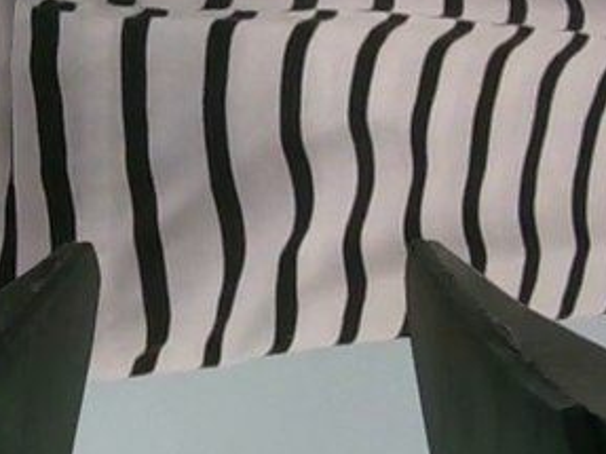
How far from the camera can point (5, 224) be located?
0.494 feet

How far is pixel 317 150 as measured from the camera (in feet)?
0.602

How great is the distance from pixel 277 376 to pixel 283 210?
0.055 meters

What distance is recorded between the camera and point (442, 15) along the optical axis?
0.171 m

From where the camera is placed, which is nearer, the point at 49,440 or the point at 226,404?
the point at 49,440

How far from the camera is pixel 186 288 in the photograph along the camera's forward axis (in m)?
0.171

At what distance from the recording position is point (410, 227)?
0.666 feet

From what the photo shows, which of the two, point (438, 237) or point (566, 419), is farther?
point (438, 237)

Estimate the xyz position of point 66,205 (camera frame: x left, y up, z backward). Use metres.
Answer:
(0.044, 0.005, -0.152)

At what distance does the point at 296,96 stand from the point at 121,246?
1.95 inches

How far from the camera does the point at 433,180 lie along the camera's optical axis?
0.204 meters

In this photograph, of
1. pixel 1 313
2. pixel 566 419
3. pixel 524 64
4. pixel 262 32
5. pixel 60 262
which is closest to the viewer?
pixel 566 419

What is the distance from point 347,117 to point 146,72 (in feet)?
0.168

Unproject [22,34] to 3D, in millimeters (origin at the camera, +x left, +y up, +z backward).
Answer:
(50, 35, -141)

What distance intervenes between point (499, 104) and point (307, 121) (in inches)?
2.16

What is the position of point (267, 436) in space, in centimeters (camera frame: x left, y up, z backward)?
(1.0, -5.4, -22.2)

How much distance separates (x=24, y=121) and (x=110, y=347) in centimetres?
4.8

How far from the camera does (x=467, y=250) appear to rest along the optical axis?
0.213 metres

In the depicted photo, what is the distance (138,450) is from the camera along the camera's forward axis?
0.674 feet

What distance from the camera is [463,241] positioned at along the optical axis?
0.698ft

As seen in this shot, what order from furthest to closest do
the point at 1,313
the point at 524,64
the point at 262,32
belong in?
the point at 524,64
the point at 262,32
the point at 1,313

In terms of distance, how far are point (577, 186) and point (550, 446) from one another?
15.8 centimetres

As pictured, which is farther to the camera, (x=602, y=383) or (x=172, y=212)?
(x=172, y=212)
